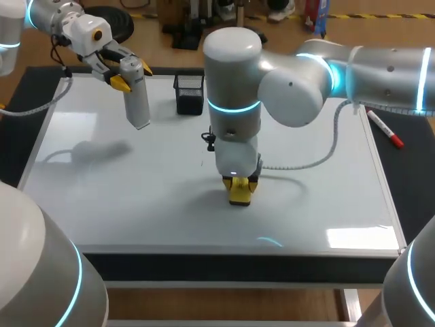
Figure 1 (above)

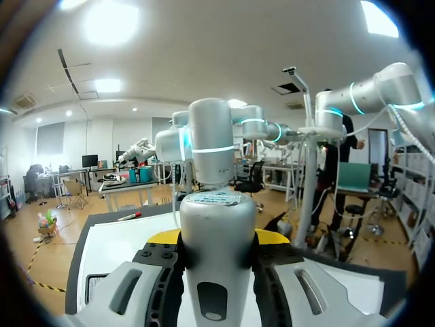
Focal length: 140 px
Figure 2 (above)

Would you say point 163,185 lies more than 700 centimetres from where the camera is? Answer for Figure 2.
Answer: Nope.
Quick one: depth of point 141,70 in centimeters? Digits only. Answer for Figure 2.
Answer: 192
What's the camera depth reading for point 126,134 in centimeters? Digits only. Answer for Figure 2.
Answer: 405
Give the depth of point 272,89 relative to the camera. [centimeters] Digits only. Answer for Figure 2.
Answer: 298
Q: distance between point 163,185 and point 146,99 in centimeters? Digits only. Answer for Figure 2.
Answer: 271
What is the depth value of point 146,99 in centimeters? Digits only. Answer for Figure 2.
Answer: 325
